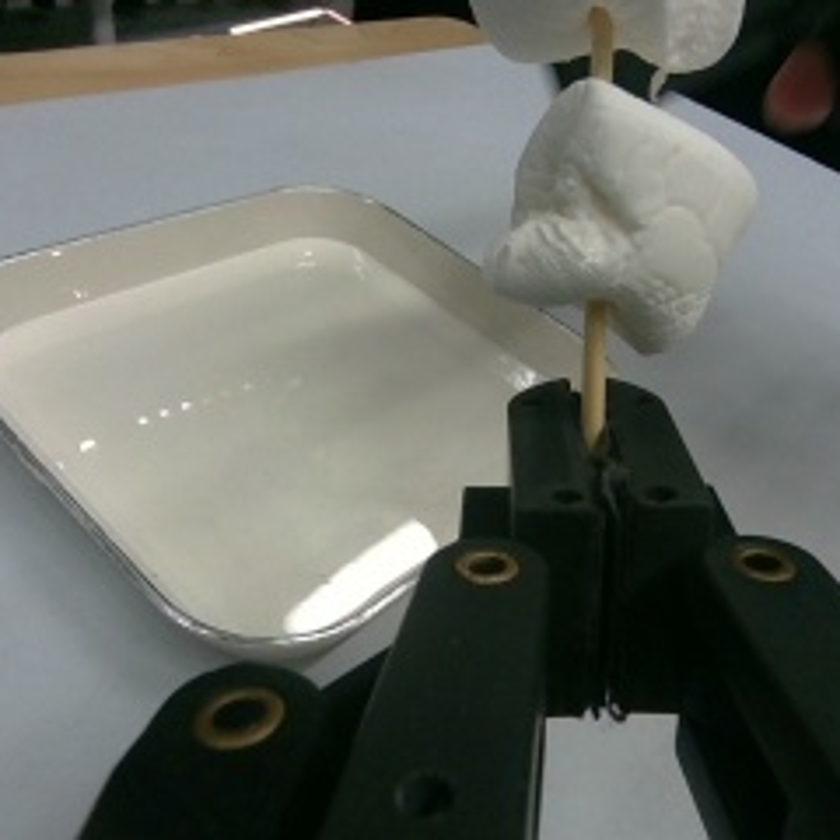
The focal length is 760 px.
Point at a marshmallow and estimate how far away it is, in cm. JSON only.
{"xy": [635, 201], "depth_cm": 9.9}
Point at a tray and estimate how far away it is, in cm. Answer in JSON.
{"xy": [246, 362], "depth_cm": 22.9}
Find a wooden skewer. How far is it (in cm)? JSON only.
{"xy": [586, 407], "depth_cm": 10.1}
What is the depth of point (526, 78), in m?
0.47
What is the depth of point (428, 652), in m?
0.06
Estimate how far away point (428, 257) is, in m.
0.27
